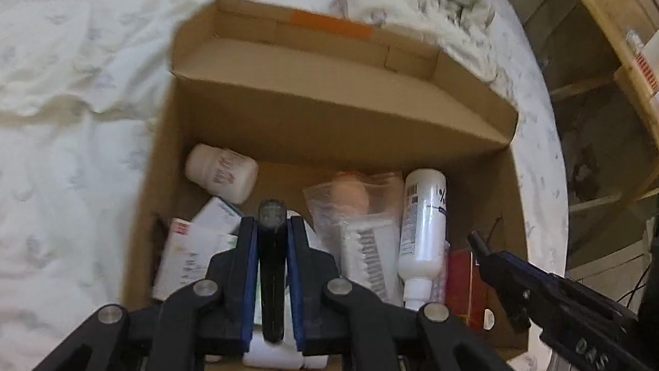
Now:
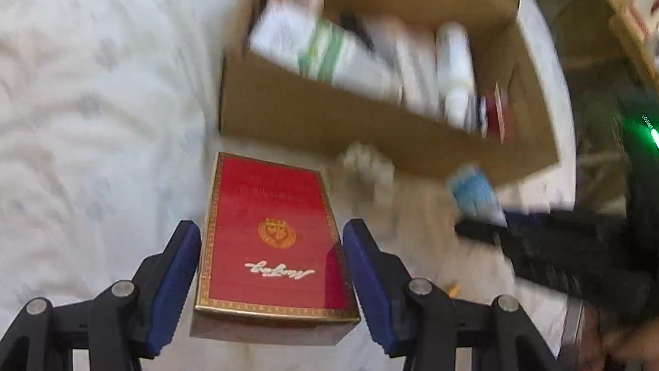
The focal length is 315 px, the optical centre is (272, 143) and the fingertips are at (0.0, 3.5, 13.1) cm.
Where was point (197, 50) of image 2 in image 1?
[114, 262]
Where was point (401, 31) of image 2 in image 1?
[356, 197]
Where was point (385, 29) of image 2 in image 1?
[335, 202]
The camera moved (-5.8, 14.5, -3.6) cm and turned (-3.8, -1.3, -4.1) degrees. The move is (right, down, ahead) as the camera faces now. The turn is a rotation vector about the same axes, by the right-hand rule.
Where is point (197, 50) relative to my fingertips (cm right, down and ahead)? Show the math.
In image 1: (114, 262)
Lens distortion: too large to triangulate
Depth ~ 25.0 cm
Right of the camera ~ -6.3 cm
Down from the camera ~ -7.7 cm
From the fingertips = (right, down, depth) - fingertips = (-6.3, -7.7, 25.0) - (0.0, 3.5, 13.1) = (-6.3, -11.2, 11.9) cm
Between the fingers? no
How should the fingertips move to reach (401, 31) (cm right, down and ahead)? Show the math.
In image 1: (356, 197)
Lens distortion: too large to triangulate
Depth ~ 29.2 cm
Right of the camera ~ 13.3 cm
Down from the camera ~ -11.6 cm
From the fingertips = (right, down, depth) - fingertips = (13.3, -11.6, 29.2) - (0.0, 3.5, 13.1) = (13.3, -15.1, 16.1) cm
Between the fingers? no
